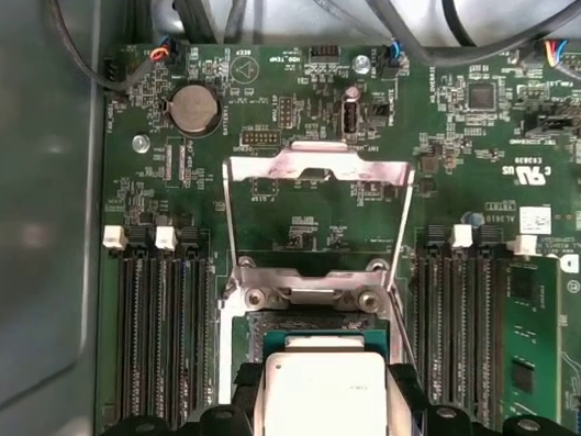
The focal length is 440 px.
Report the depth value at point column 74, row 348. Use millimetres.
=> 173 millimetres
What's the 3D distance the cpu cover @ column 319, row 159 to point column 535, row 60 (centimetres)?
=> 11.9 centimetres
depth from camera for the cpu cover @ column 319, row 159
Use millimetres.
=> 136 millimetres
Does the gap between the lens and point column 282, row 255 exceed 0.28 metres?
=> no
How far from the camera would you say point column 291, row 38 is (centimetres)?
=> 20.1 centimetres
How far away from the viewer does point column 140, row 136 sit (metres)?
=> 0.187 metres
